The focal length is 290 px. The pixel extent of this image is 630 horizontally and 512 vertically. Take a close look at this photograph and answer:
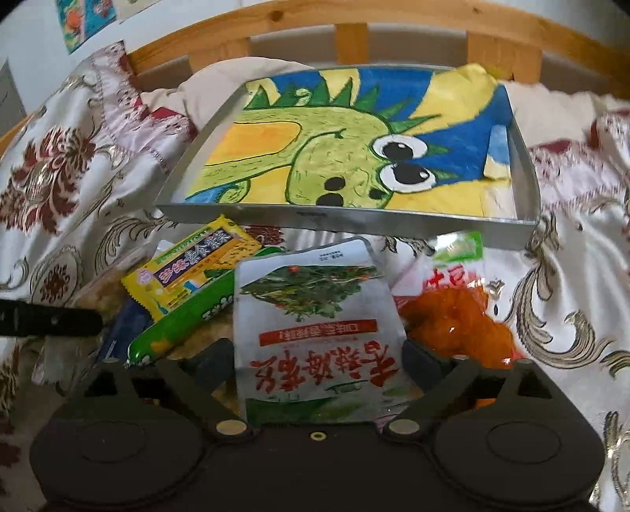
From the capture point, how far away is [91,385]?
2.50 inches

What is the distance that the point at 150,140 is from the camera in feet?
1.047

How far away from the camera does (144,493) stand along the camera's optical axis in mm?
31

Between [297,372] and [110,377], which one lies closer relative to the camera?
[110,377]

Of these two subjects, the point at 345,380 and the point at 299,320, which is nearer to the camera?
the point at 345,380

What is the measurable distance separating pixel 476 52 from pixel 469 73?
74mm

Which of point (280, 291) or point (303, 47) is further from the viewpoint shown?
point (303, 47)

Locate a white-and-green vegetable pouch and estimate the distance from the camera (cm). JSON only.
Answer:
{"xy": [315, 315], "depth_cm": 15.5}

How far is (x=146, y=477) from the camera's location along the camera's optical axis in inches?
1.38

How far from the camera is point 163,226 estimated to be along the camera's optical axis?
0.303 meters

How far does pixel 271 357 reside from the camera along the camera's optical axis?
5.56 inches

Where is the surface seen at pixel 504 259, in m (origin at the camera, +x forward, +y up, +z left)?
(0.186, 0.009, -0.138)

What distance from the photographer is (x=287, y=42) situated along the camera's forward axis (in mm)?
353

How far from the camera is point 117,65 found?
34.3 cm

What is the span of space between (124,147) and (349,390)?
16.65 inches

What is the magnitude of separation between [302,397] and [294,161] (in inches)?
9.61

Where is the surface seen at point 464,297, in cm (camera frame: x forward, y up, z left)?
(16.4, -1.6, -8.9)

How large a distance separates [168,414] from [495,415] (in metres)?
0.075
